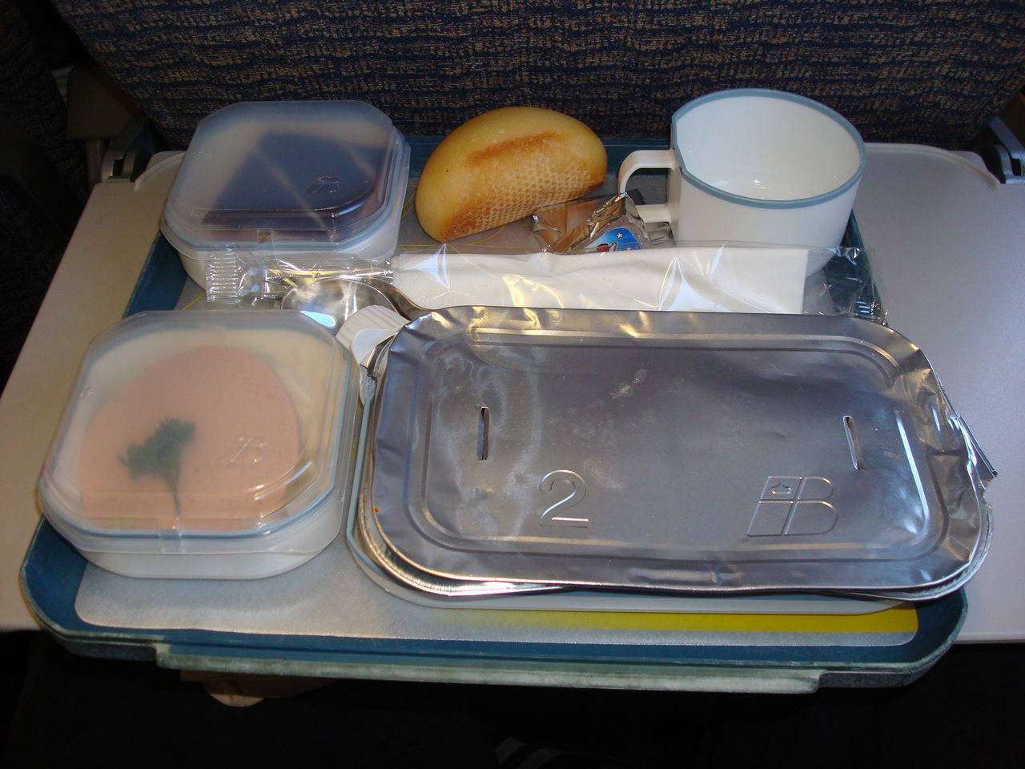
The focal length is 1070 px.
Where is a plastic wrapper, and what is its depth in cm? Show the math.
Position in the image: (576, 279)
Opposite edges: (207, 279), (874, 284)
Span in the image = √((874 − 207)² + (284 − 279)²) = 667 px
True span ≈ 26.3 cm
Distance = focal length × true span / span in the image = 1070 × 26.3 / 667 = 42.2 cm
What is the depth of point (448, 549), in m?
0.349
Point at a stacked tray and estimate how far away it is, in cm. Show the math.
Position in the image: (667, 456)
Opposite edges: (370, 446), (990, 477)
Span in the image = √((990 − 370)² + (477 − 446)²) = 621 px
True span ≈ 21.1 cm
Distance = focal length × true span / span in the image = 1070 × 21.1 / 621 = 36.4 cm
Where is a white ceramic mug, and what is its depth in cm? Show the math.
Position in the image: (757, 171)
Opposite edges: (619, 171), (861, 171)
Span in the image = 861 − 619 = 242 px
True span ≈ 9.9 cm
Distance = focal length × true span / span in the image = 1070 × 9.9 / 242 = 43.8 cm
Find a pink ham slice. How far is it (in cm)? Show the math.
Position in the image: (216, 450)
Opposite edges: (81, 487), (295, 407)
Span in the image = √((295 − 81)² + (487 − 407)²) = 228 px
True span ≈ 7.8 cm
Distance = focal length × true span / span in the image = 1070 × 7.8 / 228 = 36.6 cm
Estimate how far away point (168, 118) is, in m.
0.506
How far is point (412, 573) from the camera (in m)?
0.348
